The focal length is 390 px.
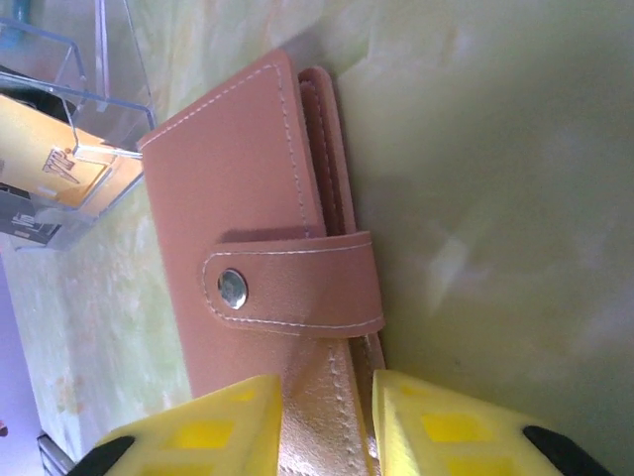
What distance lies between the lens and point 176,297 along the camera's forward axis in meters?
0.126

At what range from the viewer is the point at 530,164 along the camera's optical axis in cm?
6.6

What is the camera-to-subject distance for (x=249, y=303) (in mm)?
93

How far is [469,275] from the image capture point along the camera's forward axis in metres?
0.077

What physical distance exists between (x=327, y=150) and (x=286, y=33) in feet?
0.123

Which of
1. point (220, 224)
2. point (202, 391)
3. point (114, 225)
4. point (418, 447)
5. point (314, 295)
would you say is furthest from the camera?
point (114, 225)

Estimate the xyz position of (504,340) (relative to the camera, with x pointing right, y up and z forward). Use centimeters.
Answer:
(3.6, -2.0, 7.4)

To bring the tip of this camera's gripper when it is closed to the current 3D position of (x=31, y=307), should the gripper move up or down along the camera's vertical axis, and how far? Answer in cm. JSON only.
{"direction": "down", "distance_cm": 4.6}

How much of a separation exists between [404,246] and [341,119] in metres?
0.034

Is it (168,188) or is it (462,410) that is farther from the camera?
(168,188)

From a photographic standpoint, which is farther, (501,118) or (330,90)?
(330,90)

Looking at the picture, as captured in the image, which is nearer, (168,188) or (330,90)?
(330,90)

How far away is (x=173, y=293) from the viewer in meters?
0.127

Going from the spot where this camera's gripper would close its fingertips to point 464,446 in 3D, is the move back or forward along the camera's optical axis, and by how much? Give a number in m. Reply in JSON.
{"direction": "back", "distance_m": 0.034}

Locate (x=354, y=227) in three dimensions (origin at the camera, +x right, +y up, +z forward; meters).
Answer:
(0.008, 0.003, 0.091)

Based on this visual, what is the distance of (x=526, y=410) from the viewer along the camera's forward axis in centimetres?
7.3

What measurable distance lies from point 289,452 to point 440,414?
0.167 ft

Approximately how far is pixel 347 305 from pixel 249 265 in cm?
2.7

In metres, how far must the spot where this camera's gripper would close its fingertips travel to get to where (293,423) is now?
0.015

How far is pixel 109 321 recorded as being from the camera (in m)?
0.250

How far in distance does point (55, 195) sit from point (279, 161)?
0.581ft

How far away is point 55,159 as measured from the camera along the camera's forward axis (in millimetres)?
169

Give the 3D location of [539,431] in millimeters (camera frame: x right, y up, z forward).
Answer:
(36, -31, 62)

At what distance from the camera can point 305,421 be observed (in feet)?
0.314

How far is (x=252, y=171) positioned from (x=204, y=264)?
2.8 centimetres

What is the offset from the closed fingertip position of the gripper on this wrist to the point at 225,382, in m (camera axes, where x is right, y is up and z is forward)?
(-0.030, -0.007, 0.023)

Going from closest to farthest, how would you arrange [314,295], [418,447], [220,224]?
[418,447]
[314,295]
[220,224]
